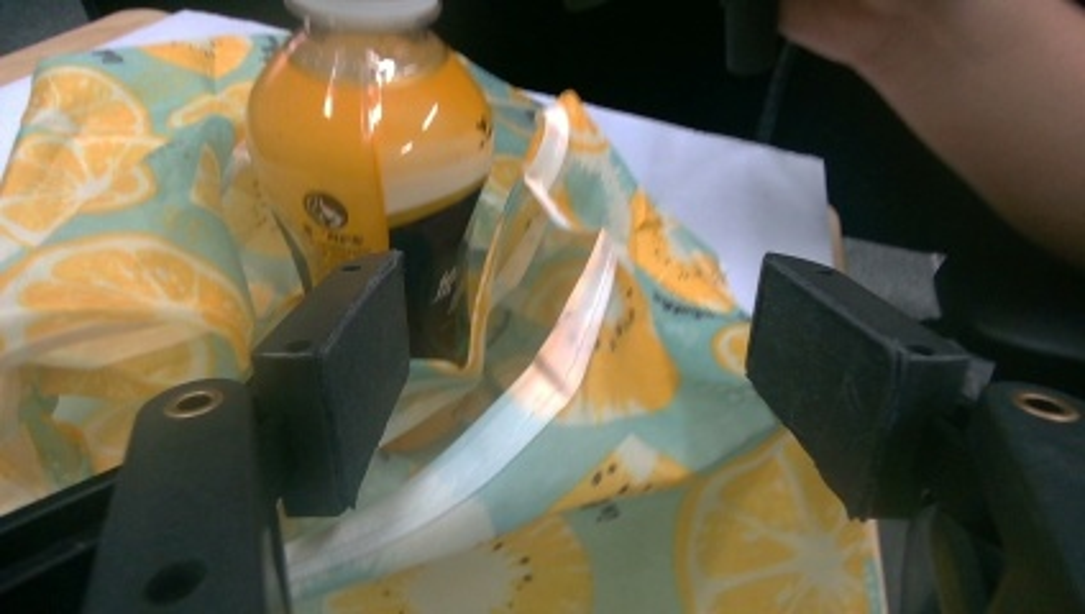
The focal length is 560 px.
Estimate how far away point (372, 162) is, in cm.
12.0
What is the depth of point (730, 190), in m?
0.367
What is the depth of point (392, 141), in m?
0.120
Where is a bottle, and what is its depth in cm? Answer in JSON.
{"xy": [372, 129], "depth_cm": 11.8}
